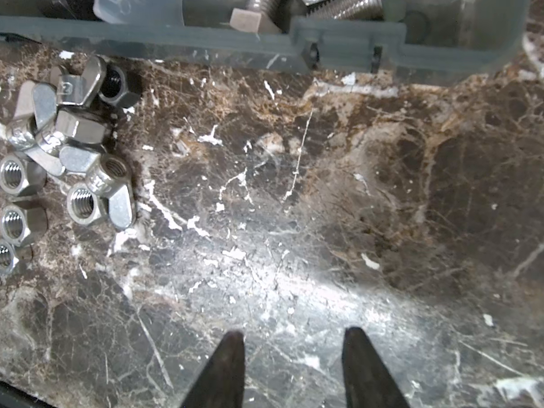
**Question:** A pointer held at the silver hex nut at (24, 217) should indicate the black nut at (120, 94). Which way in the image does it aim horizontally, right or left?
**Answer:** right

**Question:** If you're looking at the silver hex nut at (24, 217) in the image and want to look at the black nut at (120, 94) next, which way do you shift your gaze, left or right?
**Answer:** right

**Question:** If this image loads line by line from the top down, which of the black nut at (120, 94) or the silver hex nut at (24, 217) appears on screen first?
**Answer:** the black nut

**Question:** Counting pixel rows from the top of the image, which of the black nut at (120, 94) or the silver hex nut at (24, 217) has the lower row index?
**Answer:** the black nut

